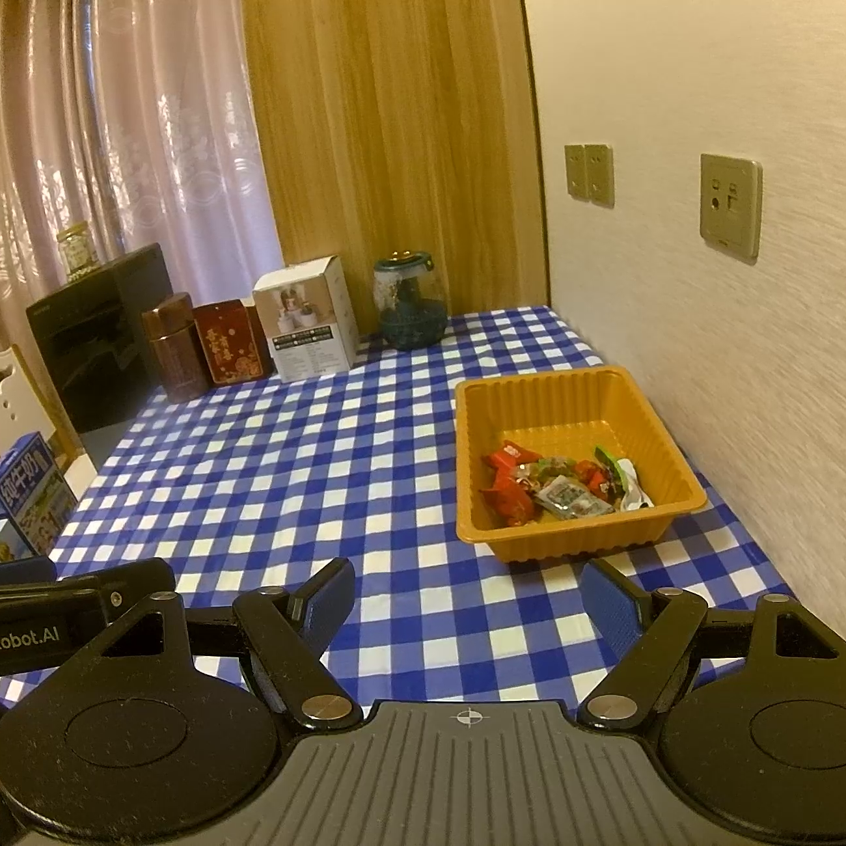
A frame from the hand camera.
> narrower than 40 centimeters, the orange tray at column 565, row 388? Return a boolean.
True
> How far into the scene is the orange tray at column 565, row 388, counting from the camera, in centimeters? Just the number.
58.4
